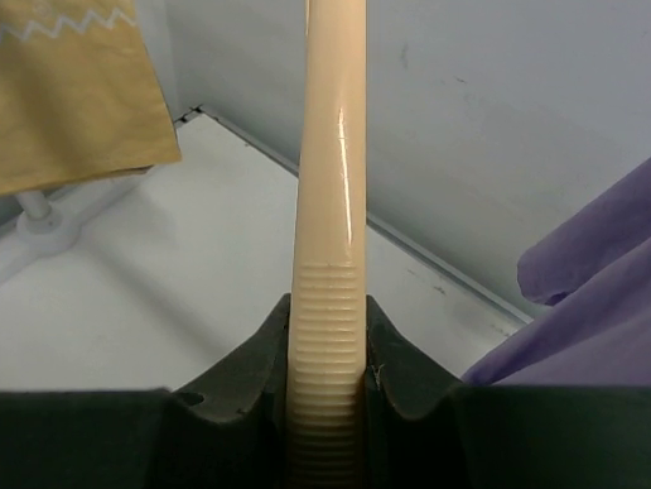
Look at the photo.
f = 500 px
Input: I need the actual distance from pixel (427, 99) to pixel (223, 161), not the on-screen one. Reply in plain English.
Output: Estimated: 11.2 in.
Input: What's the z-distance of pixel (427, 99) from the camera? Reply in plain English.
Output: 20.5 in from the camera.
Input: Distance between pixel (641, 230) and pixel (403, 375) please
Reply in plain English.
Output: Roughly 10.9 in in a straight line.
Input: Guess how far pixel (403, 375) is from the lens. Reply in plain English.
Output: It's 3.4 in away.
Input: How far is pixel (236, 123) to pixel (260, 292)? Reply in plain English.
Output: It comes to 12.1 in.
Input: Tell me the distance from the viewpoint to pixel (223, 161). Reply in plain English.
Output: It's roughly 26.0 in from the lens.
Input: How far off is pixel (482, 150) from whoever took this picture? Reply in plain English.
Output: Depth: 20.4 in.
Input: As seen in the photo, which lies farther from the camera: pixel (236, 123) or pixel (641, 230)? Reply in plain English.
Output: Pixel (236, 123), by depth.
